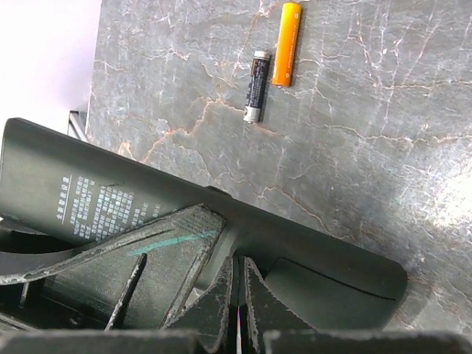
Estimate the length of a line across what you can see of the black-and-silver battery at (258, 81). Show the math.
True size: about 4.2 cm
Edges: (252, 122), (263, 50)
Apparent size = sqrt((263 - 252)^2 + (122 - 50)^2) = 73 px
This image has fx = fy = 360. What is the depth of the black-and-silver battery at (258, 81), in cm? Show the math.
Distance from the camera = focal length * true size / apparent size = 360 * 4.2 / 73 = 20.7 cm
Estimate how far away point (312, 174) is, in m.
0.20
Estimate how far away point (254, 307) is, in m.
0.09
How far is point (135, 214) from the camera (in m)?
0.15
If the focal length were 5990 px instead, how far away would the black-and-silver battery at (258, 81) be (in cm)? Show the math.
Distance from the camera = focal length * true size / apparent size = 5990 * 4.2 / 73 = 344.6 cm
